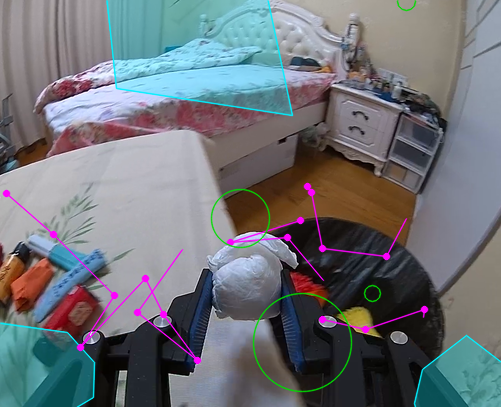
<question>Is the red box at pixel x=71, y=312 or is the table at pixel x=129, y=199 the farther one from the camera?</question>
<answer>the table</answer>
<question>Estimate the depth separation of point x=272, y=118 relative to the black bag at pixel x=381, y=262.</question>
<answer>~0.895 m</answer>
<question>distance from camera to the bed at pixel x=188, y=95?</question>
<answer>~0.776 m</answer>
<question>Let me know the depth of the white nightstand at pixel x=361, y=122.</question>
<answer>~1.511 m</answer>
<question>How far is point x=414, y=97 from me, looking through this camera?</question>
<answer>~1.278 m</answer>
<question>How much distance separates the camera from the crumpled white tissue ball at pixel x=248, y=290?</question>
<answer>~0.095 m</answer>
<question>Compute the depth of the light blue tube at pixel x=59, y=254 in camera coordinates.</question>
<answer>~0.170 m</answer>
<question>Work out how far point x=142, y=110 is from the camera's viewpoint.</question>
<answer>~0.643 m</answer>
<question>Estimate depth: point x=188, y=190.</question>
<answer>~0.265 m</answer>
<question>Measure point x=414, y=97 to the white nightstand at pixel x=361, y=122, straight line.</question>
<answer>~0.461 m</answer>
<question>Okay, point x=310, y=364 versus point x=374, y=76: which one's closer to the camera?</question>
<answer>point x=310, y=364</answer>
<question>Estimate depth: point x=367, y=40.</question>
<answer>~1.497 m</answer>
